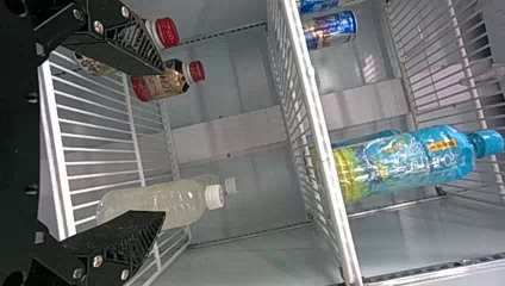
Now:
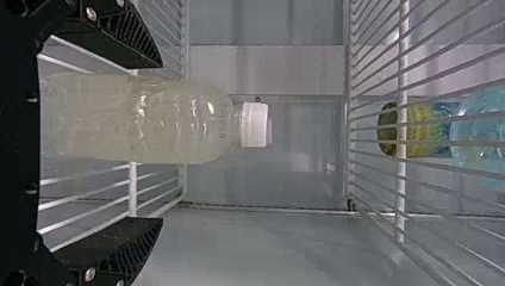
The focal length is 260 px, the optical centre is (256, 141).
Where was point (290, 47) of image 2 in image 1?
[242, 114]
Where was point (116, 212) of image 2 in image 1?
[143, 264]
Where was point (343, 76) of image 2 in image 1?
[283, 127]
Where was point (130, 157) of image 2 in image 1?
hidden
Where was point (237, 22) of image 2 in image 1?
[201, 104]
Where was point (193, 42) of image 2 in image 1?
[173, 126]
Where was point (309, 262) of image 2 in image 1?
[272, 265]
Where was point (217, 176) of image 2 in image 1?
[212, 219]
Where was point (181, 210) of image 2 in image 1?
[190, 251]
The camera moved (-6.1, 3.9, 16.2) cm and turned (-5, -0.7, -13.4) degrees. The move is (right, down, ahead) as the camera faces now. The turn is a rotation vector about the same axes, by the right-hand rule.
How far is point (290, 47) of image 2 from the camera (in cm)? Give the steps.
Same point in image 1: (242, 114)
Lens distortion: small
Corrected for the turn = (242, 114) rotated by (5, 0.7, 13.4) degrees = (254, 89)
Disparity in y = 89 − 47 = 42 px
Pixels from centre = 89 − 141 = -52 px
Depth = (focal length × move down − pixels from centre × move ahead) ÷ disparity = (260 × 3.9 − (-52) × 16.2) ÷ 42 = (1014 − (-842.4)) ÷ 42 = 1856.4 ÷ 42 = 44.2 cm
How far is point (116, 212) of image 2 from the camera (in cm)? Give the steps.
Same point in image 1: (143, 264)
Lens distortion: small
Corrected for the turn = (143, 264) rotated by (5, 0.7, 13.4) degrees = (128, 209)
Disparity in x = 128 − 116 = 12 px
Pixels from centre = 128 − 256 = -128 px
Depth = (focal length × move right − pixels from centre × move ahead) ÷ disparity = (260 × (-6.1) − (-128) × 16.2) ÷ 12 = (-1586 − (-2073.6)) ÷ 12 = 487.6 ÷ 12 = 40.6 cm
